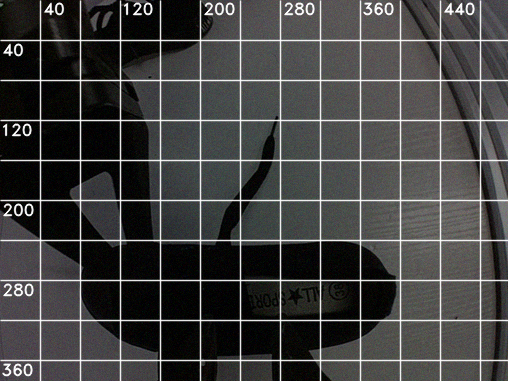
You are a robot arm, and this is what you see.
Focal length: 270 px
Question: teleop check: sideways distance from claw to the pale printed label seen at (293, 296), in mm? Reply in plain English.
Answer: 28 millimetres right to line up with the pale printed label seen at (293, 296).

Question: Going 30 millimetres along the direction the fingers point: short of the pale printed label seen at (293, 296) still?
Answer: yes

